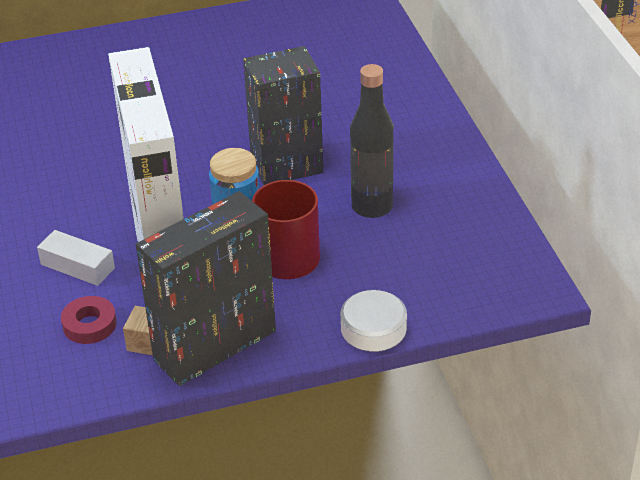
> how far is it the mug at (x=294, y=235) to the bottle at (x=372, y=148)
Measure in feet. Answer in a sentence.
The direct distance between the mug at (x=294, y=235) and the bottle at (x=372, y=148) works out to 0.6 ft.
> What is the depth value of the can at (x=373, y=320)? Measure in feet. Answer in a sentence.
The can at (x=373, y=320) is at a depth of 5.7 ft.
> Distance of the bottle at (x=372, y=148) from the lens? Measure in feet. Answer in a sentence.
The estimated depth of the bottle at (x=372, y=148) from the camera is 6.1 ft.
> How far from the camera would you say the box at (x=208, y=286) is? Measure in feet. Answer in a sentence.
From the viewpoint of this photo, the box at (x=208, y=286) is 5.4 ft away.
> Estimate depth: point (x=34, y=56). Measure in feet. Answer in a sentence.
The depth at point (x=34, y=56) is 7.5 ft.
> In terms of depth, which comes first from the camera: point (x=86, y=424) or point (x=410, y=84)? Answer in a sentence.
Checking point (x=86, y=424) against point (x=410, y=84), the one with less depth is point (x=86, y=424).
